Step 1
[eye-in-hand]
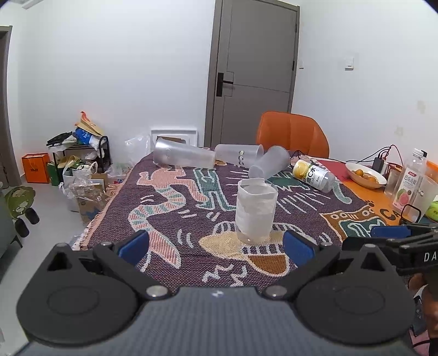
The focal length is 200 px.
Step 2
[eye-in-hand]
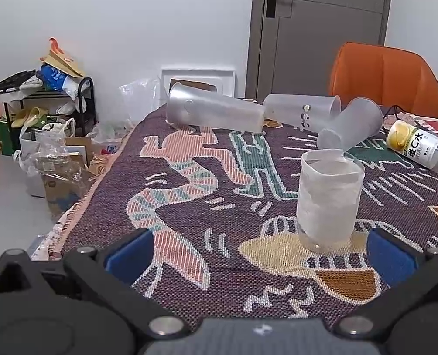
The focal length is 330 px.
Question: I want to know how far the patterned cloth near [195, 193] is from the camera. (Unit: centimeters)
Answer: Approx. 42.8 cm

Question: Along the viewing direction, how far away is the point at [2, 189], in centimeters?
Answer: Approx. 160.4 cm

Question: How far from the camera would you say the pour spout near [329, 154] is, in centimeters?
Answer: Approx. 33.1 cm

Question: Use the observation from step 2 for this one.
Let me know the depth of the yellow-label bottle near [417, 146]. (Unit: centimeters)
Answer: Approx. 49.0 cm

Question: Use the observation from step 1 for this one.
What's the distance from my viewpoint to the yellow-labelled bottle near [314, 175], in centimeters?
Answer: Approx. 52.9 cm

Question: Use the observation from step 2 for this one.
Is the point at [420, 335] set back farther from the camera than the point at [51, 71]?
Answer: No

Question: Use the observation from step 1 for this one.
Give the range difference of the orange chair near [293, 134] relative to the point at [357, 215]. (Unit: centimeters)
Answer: Approx. 64.0 cm

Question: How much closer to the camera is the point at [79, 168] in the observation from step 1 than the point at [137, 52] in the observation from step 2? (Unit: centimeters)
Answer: 35.9 cm

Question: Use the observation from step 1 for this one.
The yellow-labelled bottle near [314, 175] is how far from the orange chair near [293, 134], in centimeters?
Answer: Approx. 61.8 cm

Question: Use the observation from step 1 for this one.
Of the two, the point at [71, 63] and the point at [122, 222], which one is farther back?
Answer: The point at [71, 63]

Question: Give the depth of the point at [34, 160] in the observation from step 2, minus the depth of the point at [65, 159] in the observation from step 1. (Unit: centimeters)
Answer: -42.9 cm

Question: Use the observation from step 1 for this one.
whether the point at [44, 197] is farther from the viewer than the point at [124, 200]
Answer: Yes

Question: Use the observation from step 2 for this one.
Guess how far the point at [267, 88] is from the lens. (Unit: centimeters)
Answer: Approx. 189.4 cm

